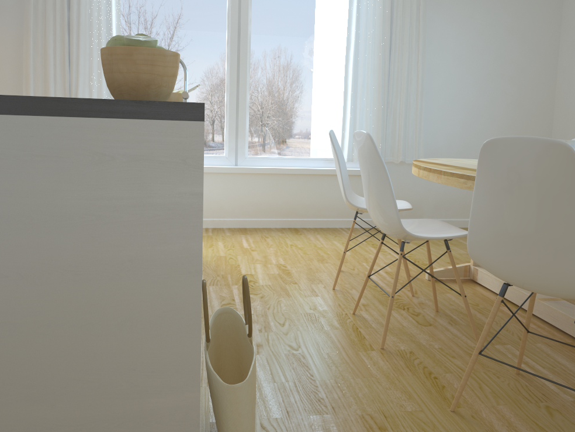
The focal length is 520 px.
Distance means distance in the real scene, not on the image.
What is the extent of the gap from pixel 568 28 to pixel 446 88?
128 centimetres

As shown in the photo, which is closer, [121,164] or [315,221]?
[121,164]

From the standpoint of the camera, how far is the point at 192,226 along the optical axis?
3.73 ft

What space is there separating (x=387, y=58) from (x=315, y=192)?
1.35 metres

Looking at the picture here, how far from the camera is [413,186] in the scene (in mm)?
4858

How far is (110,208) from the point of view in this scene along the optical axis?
1.10m

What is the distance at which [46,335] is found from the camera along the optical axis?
1.13 m

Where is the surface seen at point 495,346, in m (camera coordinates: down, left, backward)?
(0.56, -0.89, -2.25)

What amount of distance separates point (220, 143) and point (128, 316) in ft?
11.6

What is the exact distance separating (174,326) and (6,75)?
12.5 feet

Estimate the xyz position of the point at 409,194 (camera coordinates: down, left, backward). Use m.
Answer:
(-0.21, -1.15, -4.87)

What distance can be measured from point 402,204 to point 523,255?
5.30ft

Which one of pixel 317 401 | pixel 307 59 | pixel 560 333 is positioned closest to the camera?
pixel 317 401

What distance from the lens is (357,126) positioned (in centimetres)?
457

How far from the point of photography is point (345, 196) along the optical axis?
286cm

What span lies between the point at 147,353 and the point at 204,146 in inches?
139

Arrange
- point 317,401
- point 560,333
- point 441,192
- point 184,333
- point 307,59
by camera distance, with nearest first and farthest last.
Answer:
point 184,333
point 317,401
point 560,333
point 307,59
point 441,192

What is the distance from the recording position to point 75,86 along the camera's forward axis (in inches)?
162

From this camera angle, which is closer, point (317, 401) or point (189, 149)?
point (189, 149)

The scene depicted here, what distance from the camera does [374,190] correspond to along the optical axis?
7.28ft

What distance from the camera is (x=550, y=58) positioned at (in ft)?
16.0

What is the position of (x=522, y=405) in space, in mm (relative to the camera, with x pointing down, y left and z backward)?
(635, -789, -1784)

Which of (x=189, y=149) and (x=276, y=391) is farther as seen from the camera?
(x=276, y=391)
